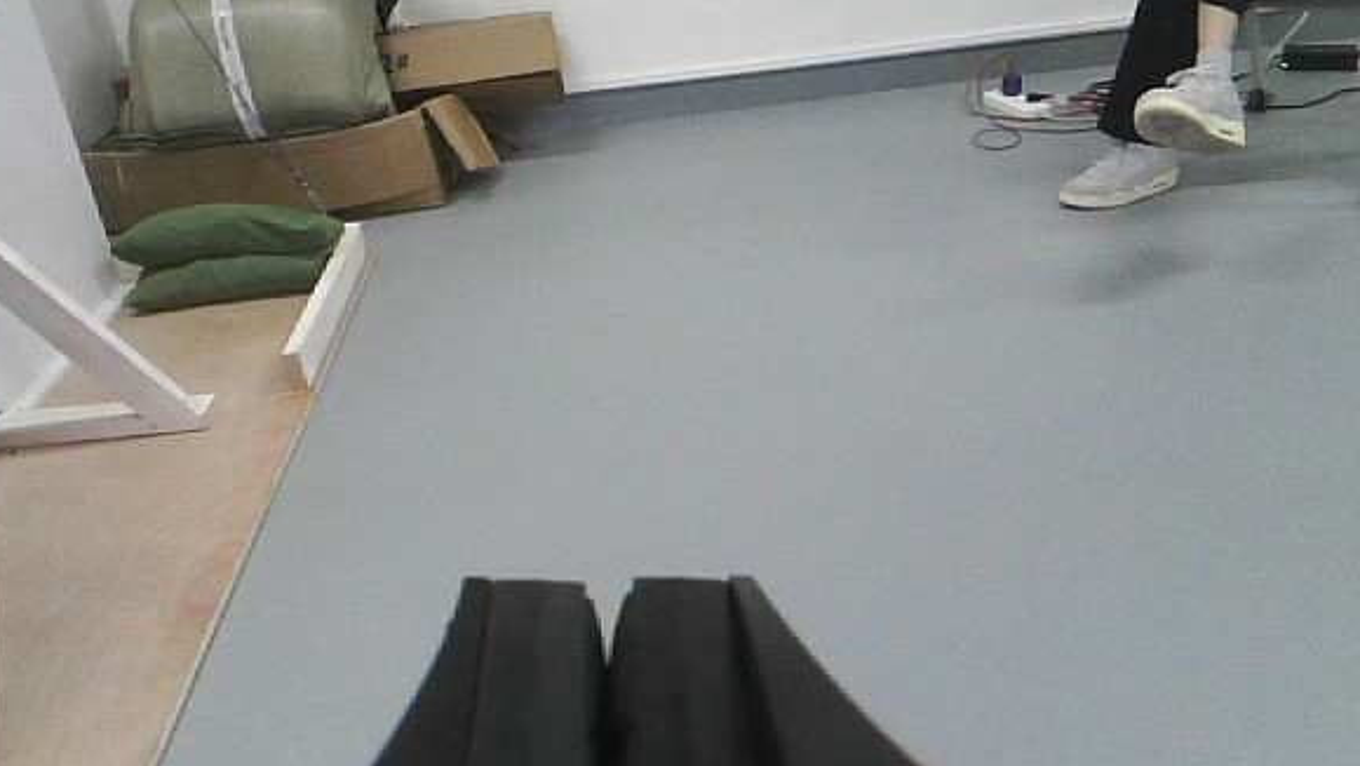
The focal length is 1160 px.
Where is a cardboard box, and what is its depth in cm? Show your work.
Pixel: (496, 62)
Edge pixels: (467, 22), (475, 106)
Apparent span = sqrt((475 - 467)^2 + (106 - 22)^2) = 84 px
Real span ≈ 21.7 cm
Depth = focal length * real span / apparent span = 1160 * 21.7 / 84 = 299.7 cm
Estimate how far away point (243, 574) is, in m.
1.667
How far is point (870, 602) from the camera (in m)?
1.466
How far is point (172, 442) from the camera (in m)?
2.011
